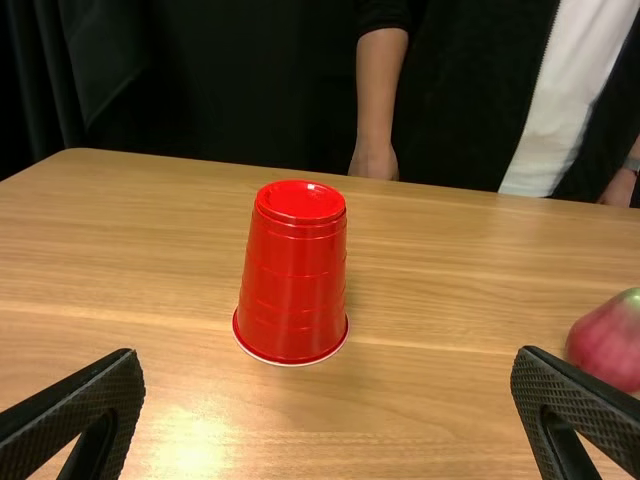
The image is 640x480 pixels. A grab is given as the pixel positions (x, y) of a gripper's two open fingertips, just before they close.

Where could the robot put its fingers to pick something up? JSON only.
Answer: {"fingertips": [[232, 239], [359, 249]]}

